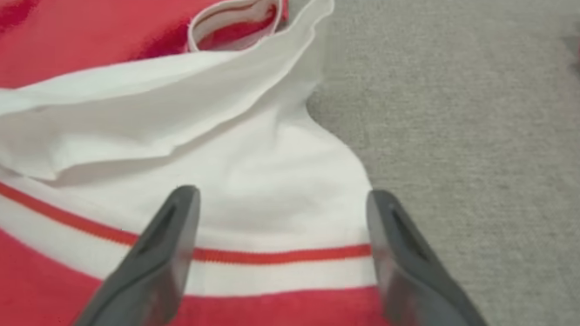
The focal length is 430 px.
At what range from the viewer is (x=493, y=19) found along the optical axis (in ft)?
0.765

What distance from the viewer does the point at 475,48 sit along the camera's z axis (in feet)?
0.692

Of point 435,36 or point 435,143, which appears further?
point 435,36

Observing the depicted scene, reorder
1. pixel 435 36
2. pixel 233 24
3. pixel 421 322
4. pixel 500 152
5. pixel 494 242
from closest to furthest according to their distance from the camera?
pixel 421 322 < pixel 494 242 < pixel 500 152 < pixel 233 24 < pixel 435 36

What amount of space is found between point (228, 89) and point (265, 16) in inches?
2.79

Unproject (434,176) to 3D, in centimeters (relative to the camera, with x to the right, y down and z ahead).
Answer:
(5.0, 0.5, 15.1)

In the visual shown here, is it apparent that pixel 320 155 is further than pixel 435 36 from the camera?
No

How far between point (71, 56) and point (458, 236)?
180mm

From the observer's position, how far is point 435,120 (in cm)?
17.2

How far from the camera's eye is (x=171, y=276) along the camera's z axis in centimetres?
8.2

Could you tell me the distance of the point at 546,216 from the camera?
5.38 inches

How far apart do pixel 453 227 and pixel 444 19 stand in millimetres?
145

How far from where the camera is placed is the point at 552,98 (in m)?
0.179

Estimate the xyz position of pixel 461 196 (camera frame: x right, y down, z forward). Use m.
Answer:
(0.057, 0.011, 0.144)

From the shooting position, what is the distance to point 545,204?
0.459ft

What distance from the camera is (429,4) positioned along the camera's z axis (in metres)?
0.252

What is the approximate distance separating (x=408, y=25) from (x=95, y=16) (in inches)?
6.50

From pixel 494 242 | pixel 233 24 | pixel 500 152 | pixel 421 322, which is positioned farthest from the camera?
pixel 233 24

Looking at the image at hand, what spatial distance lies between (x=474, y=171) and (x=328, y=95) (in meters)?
0.068

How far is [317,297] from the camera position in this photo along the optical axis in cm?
10.8

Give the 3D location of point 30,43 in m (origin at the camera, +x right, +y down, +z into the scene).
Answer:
(-0.131, -0.061, 0.214)
